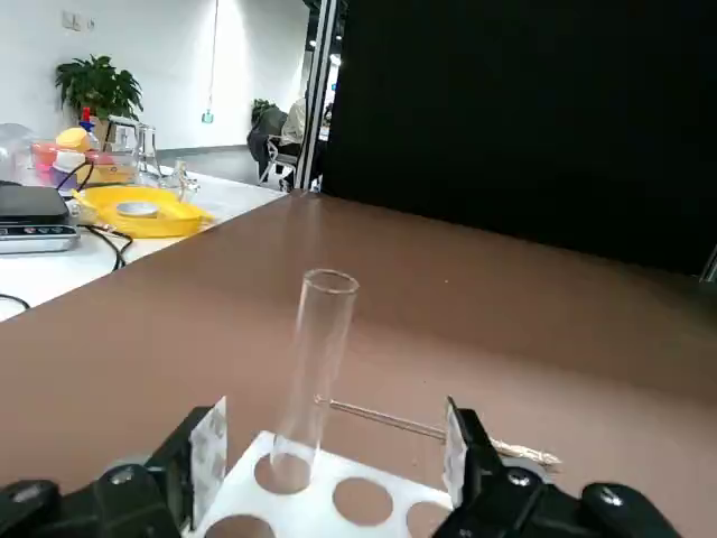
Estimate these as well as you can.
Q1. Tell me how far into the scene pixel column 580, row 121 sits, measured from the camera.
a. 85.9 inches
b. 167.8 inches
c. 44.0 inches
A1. c. 44.0 inches

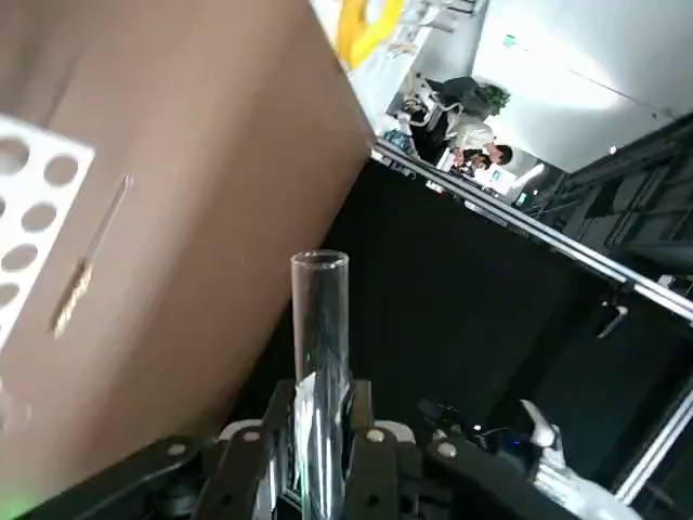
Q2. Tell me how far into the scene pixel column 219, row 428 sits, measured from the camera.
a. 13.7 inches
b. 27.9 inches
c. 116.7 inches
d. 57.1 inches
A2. d. 57.1 inches

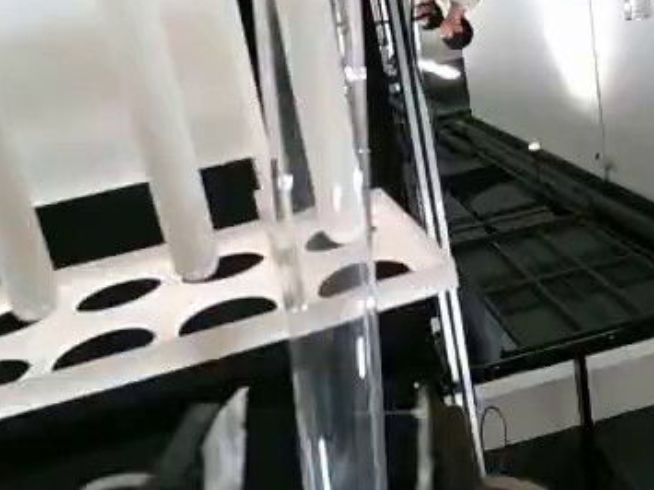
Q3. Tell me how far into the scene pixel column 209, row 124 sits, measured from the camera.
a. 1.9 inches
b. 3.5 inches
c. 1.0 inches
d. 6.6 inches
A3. d. 6.6 inches

